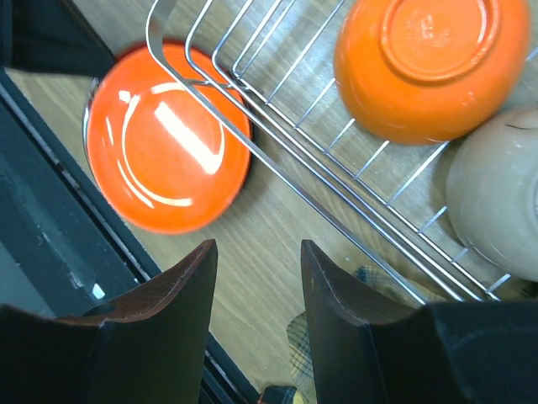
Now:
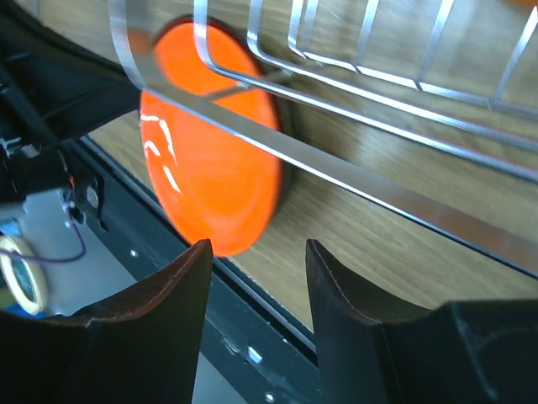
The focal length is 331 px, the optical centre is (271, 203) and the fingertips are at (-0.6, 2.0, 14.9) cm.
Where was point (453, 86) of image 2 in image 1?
[311, 136]
